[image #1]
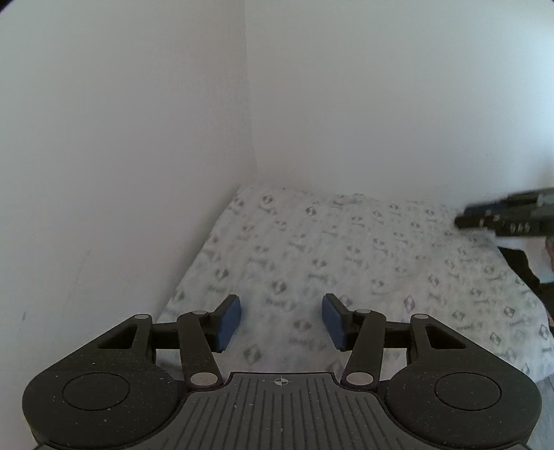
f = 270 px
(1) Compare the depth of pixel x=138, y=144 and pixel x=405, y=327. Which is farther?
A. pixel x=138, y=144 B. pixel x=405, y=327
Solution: A
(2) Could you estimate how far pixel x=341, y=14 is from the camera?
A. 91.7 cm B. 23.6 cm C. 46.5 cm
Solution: B
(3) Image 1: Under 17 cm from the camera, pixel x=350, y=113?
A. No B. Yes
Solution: A
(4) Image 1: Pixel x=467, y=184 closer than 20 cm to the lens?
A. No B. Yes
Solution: A
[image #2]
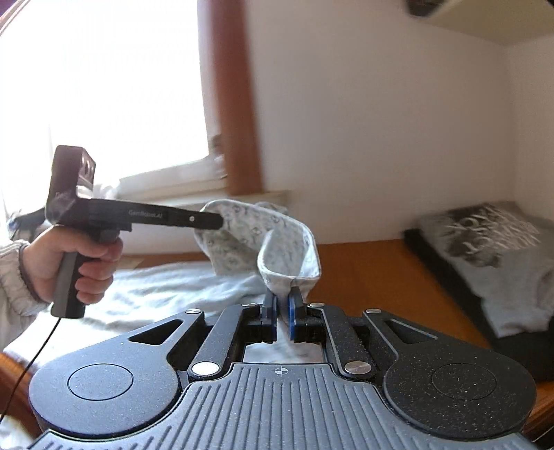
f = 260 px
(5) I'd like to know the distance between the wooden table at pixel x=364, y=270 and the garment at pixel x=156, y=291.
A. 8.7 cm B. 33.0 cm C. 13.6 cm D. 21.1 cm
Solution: B
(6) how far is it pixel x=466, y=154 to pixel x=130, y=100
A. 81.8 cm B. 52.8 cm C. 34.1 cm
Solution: A
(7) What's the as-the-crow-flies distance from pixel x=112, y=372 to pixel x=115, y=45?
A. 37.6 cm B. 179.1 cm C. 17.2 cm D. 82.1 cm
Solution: D
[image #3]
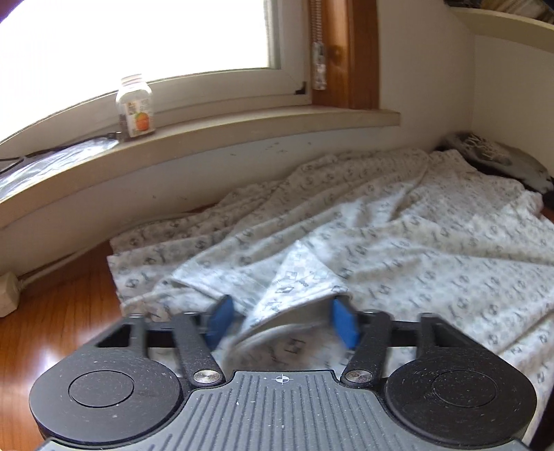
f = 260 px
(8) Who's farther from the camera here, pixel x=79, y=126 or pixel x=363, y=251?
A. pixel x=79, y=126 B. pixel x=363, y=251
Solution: A
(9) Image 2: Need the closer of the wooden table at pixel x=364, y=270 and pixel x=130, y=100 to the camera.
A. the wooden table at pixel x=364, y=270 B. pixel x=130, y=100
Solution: A
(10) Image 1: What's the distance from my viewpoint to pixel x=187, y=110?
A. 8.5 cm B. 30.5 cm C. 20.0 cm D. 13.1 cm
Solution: C
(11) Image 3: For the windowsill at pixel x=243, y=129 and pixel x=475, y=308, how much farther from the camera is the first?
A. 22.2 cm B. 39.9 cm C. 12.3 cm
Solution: C
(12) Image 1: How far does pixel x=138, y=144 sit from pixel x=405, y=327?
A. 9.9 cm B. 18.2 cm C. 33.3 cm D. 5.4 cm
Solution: B
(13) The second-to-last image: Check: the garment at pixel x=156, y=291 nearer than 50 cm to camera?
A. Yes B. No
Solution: A
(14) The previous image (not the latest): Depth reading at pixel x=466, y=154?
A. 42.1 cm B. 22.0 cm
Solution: A
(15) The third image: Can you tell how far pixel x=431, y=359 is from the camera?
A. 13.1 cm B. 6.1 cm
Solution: B
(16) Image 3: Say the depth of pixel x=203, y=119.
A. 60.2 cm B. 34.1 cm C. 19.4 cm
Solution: B
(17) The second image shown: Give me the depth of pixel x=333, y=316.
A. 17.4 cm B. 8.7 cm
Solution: B
